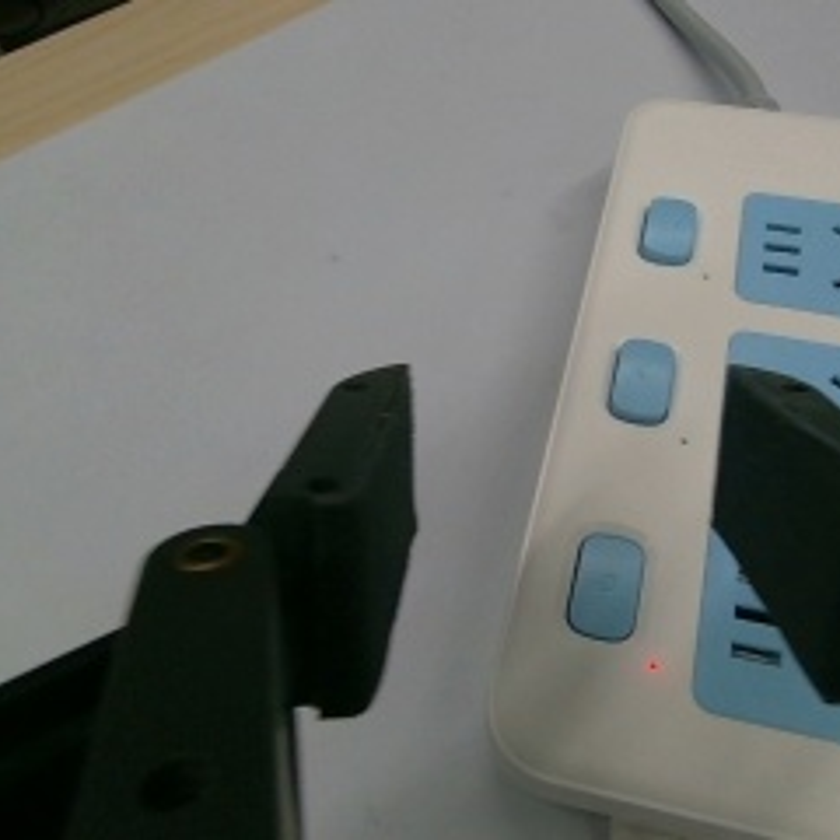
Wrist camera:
**Toward the power strip, does the blue switch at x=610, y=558 need to move up or down in the image?
(A) down
(B) up**
(A)

**Would you say the blue switch is narrower than 21 millimeters?
(A) Yes
(B) No**
(A)

